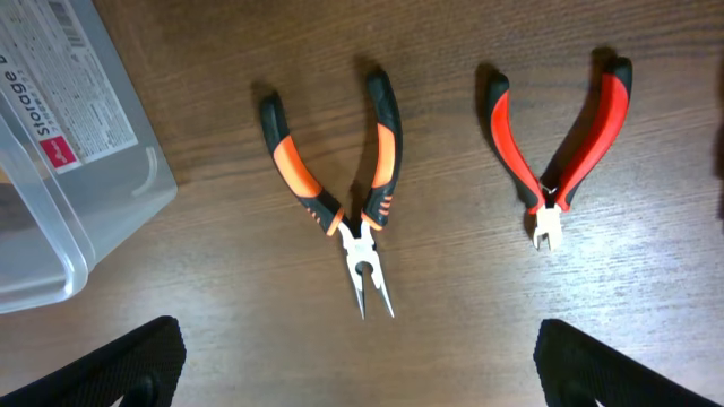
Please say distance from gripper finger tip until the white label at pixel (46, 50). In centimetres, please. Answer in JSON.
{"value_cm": 19.2}

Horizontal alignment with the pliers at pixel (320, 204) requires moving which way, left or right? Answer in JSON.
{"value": "left"}

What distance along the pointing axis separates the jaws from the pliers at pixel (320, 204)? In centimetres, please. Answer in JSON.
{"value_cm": 13.1}

